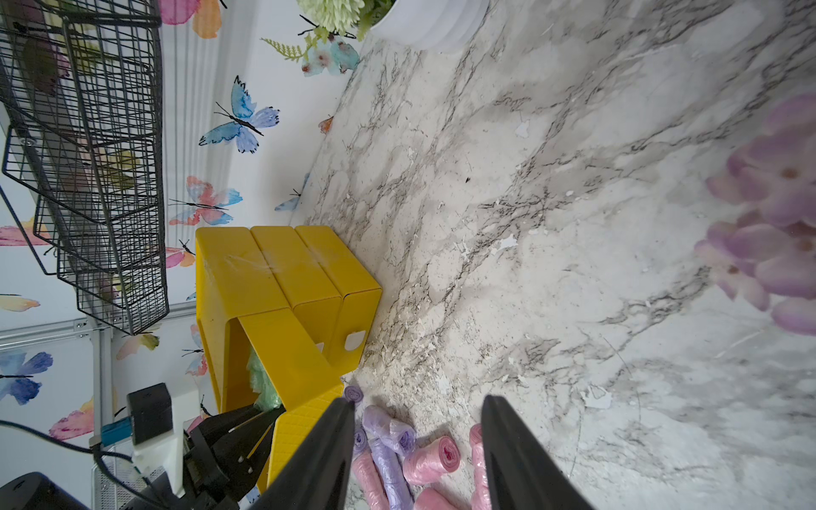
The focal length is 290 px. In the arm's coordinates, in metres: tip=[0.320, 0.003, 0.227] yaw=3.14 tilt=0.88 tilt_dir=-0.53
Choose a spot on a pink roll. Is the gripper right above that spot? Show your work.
Pink roll: at (432, 461)
Where the gripper would land: (597, 304)
Offset right in the image ≈ -0.171 m
Offset up in the image ≈ -0.218 m
Image right, in the arm's axes = (cos(yaw), sin(yaw)) = (cos(3.14), sin(3.14)) = (-1.000, 0.002)
Image up, in the arm's axes = (-sin(yaw), cos(yaw)) = (-0.002, -1.000)
Move = offset right * image right + offset up * image up = -0.171 * (-1.000, 0.002) + (-0.218) * (-0.002, -1.000) = (0.171, 0.218) m
Goal = tip + move = (0.320, 0.003) + (0.171, 0.218) = (0.491, 0.221) m
Distance to move = sqrt(0.171^2 + 0.218^2) = 0.277 m
Lined up (within 0.02 m)? 0.277 >= 0.02, so no
